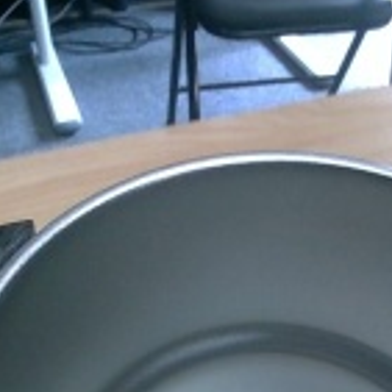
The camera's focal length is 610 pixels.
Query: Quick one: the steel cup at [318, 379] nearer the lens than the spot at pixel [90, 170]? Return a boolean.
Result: true
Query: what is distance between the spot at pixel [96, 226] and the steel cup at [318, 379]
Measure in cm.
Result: 4.3 centimetres or so.
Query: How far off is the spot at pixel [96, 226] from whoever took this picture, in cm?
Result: Estimated at 7.4 centimetres.
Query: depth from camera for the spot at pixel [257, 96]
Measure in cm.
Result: About 166.9 centimetres.
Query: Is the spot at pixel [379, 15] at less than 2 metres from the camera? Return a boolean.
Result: true
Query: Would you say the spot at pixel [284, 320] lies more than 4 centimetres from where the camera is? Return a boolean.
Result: true
